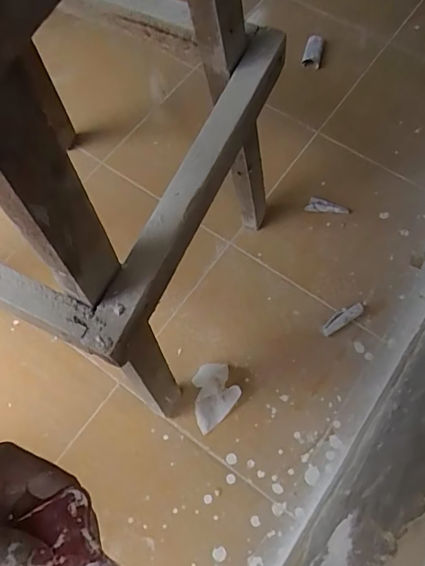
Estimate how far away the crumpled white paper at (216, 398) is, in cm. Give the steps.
Edge pixels: (207, 363), (207, 434)
True size ≈ 14.5 cm
Size in pixels = 434 − 363 = 71 px
Focal length ≈ 440 px
Depth = focal length × true size / size in pixels = 440 × 14.5 / 71 = 89.9 cm
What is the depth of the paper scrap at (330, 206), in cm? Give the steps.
Edge pixels: (304, 208), (351, 211)
True size ≈ 11.4 cm
Size in pixels = √((351 − 304)² + (211 − 208)²) = 47 px
Depth = focal length × true size / size in pixels = 440 × 11.4 / 47 = 106.7 cm
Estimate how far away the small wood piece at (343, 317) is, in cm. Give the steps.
Edge pixels: (322, 332), (364, 305)
True size ≈ 10.9 cm
Size in pixels = √((364 − 322)² + (332 − 305)²) = 50 px
Depth = focal length × true size / size in pixels = 440 × 10.9 / 50 = 95.9 cm
